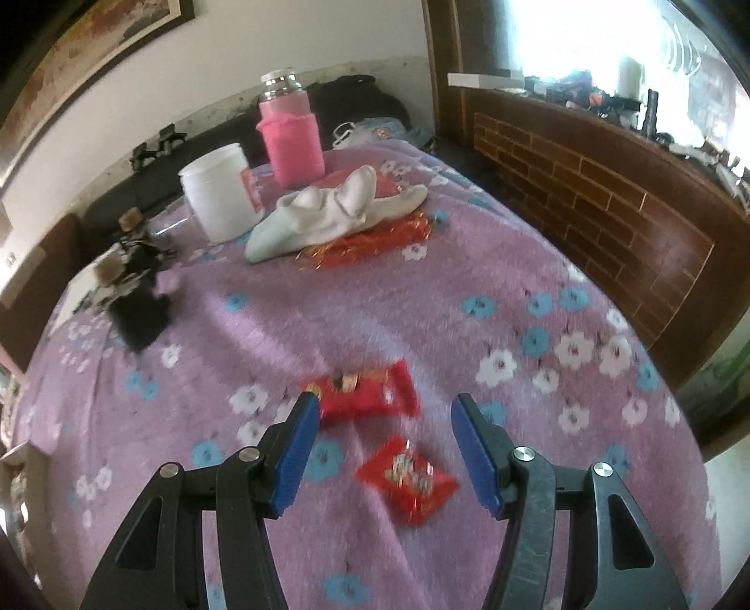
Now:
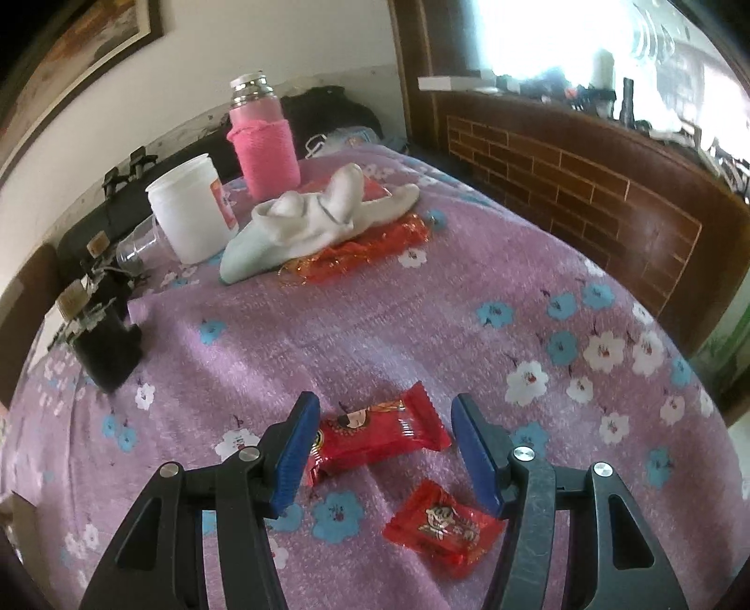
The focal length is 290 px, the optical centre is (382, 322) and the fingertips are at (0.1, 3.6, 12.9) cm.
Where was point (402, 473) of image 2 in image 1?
[380, 430]
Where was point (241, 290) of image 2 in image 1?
[264, 269]
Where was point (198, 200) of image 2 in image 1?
[227, 185]
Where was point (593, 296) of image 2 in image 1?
[570, 299]
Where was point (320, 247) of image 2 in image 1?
[334, 236]
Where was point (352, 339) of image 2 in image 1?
[353, 317]
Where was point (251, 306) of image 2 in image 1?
[272, 283]
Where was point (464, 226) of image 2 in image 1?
[463, 226]
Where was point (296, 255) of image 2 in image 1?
[313, 243]
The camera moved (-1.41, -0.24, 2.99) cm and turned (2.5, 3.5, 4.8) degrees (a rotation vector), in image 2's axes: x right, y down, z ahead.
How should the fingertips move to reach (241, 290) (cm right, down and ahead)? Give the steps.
Same point in image 1: (264, 269)
Lens distortion: small
Corrected for the turn = (264, 269) rotated by (-2.5, -3.5, -4.8) degrees = (240, 292)
Shift in y = 292 - 290 = 2 px, too small to triangulate
Depth ≈ 19.7 cm
Right of the camera ≈ -10.5 cm
Down from the camera ≈ -2.4 cm
From the fingertips = (right, down, depth) - fingertips = (-10.5, -2.4, 19.7) - (0.1, 3.6, 12.9) = (-10.6, -6.0, 6.8) cm
Would closing now pinch that exact spot? no
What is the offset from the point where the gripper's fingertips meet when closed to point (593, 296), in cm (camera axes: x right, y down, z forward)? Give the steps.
Same point in image 1: (570, 299)
Lens distortion: too large to triangulate
Depth ≈ 14.1 cm
Right of the camera ≈ 12.8 cm
Down from the camera ≈ -1.6 cm
From the fingertips = (right, down, depth) - fingertips = (12.8, -1.6, 14.1) - (0.1, 3.6, 12.9) = (12.7, -5.2, 1.2) cm
Would closing now pinch that exact spot? no
